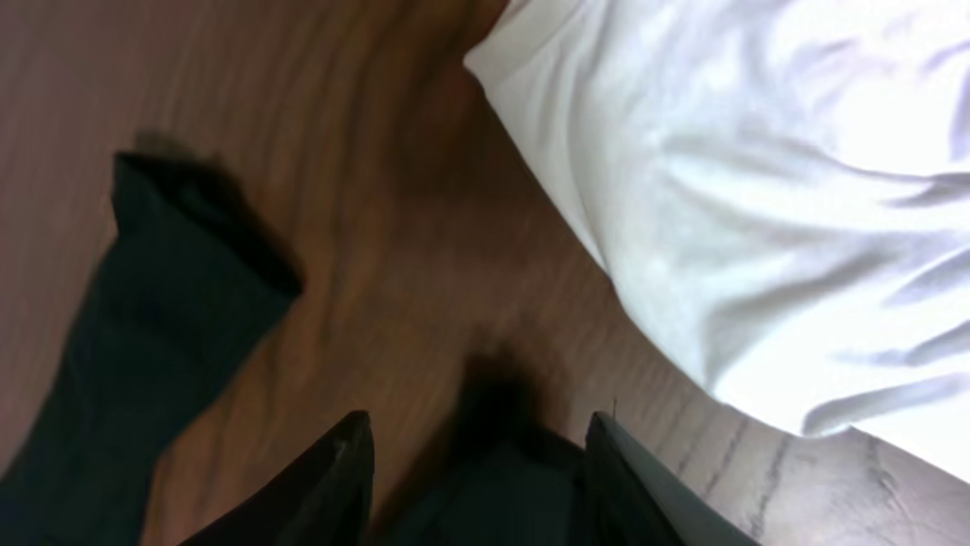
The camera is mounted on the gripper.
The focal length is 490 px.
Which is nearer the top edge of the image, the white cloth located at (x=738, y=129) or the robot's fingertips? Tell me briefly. The white cloth located at (x=738, y=129) is nearer the top of the image than the robot's fingertips.
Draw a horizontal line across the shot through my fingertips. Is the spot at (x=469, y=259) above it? Yes.
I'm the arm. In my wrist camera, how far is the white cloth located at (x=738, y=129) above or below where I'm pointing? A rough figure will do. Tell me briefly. Moving 5 cm up aligns it.
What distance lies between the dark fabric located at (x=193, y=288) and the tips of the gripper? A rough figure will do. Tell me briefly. 15 cm in a straight line.
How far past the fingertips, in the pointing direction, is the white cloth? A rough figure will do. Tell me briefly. Around 8 cm forward.
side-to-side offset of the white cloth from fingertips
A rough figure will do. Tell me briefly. Around 8 cm to the right.
